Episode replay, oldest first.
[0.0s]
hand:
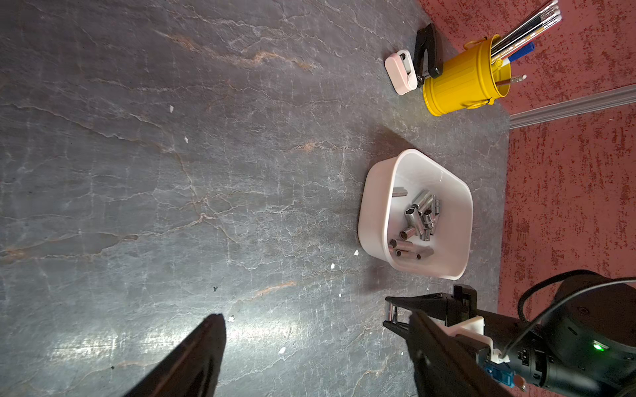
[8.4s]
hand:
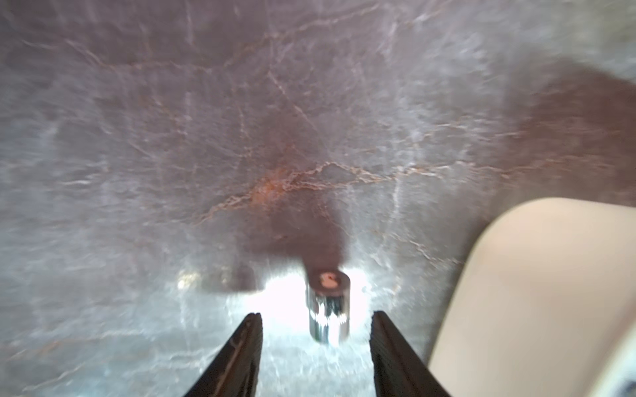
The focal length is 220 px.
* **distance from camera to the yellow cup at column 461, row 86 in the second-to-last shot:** 397 mm.
